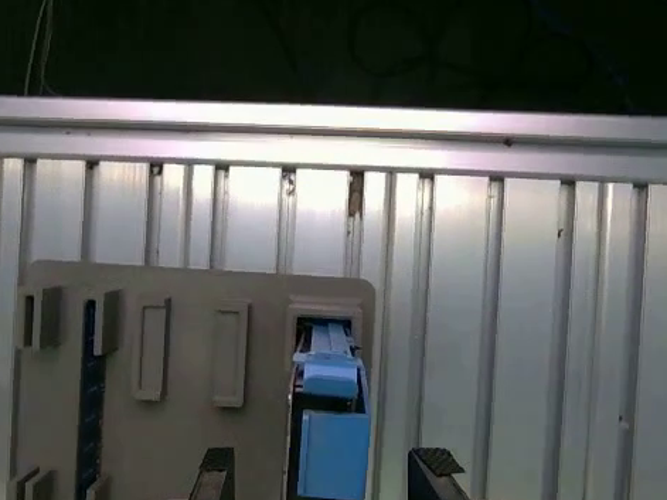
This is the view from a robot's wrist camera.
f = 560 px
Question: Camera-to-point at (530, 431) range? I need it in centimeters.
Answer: 32.8

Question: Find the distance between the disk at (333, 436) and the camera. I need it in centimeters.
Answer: 16.9

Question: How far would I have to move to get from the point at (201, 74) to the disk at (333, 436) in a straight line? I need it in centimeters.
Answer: 107.3

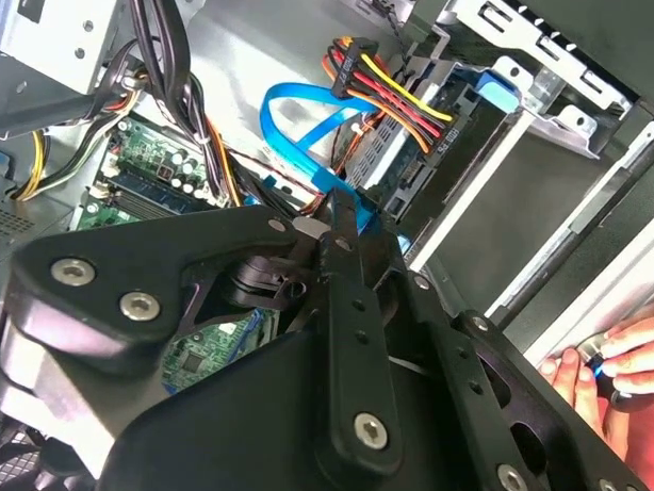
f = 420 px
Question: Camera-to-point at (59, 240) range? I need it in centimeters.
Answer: 7.5

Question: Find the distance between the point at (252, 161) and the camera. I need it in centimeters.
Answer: 27.7

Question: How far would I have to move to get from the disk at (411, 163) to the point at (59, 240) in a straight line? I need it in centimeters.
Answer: 14.4

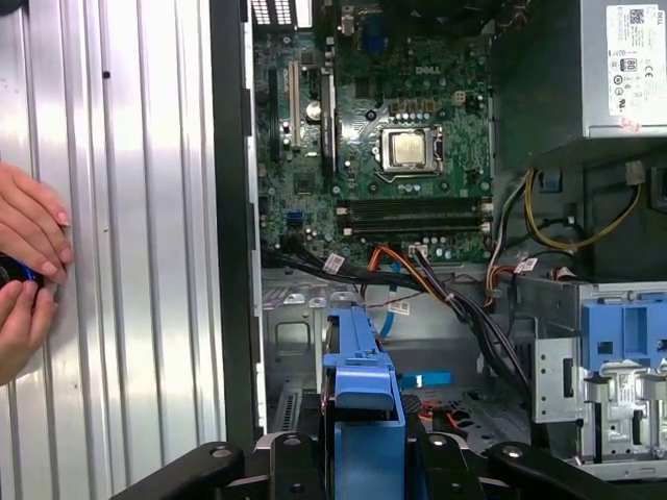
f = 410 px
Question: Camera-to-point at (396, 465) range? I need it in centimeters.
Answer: 11.9

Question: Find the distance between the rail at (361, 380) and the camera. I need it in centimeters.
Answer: 12.6

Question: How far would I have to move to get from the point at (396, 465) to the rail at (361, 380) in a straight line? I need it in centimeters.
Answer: 2.6

